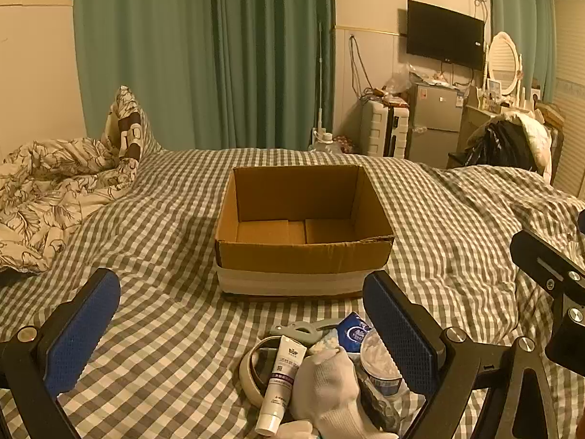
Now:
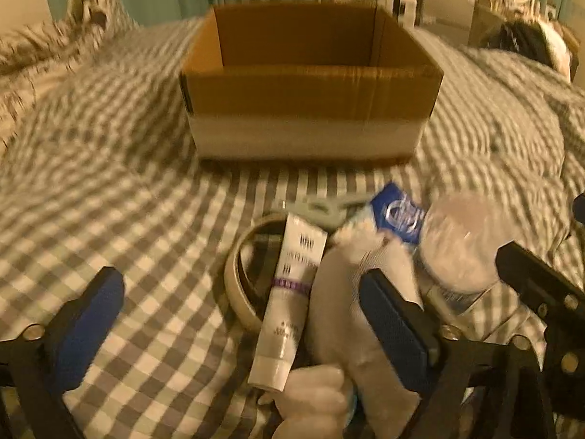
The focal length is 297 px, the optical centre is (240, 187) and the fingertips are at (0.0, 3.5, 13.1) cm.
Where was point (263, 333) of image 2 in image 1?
[264, 402]
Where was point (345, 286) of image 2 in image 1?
[312, 377]
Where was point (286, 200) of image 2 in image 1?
[281, 325]
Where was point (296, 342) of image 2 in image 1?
[284, 408]
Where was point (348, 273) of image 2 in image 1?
[313, 370]
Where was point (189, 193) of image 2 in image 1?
[214, 317]
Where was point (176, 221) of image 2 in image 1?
[207, 337]
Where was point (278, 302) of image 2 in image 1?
[274, 386]
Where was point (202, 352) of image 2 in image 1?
[226, 413]
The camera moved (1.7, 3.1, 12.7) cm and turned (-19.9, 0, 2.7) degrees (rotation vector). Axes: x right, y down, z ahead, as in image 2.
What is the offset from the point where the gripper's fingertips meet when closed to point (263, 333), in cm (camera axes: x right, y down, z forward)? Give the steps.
Same point in image 1: (264, 402)
Lens distortion: too large to triangulate
Estimated depth ≈ 14.5 cm
Right of the camera ≈ 1.2 cm
Down from the camera ≈ 7.8 cm
From the fingertips = (right, down, depth) − fingertips = (1.2, 7.8, 14.5) − (0.0, 3.5, 13.1) = (1.2, 4.3, 1.4) cm
If I closed now, would that point be between the fingertips? no
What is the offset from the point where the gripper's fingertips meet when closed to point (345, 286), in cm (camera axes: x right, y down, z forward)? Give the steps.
Same point in image 1: (312, 377)
Lens distortion: too large to triangulate
Estimated depth ≈ 13.6 cm
Right of the camera ≈ 5.2 cm
Down from the camera ≈ 4.9 cm
From the fingertips = (right, down, depth) − fingertips = (5.2, 4.9, 13.6) − (0.0, 3.5, 13.1) = (5.2, 1.4, 0.5) cm
If I closed now, would that point be between the fingertips? no
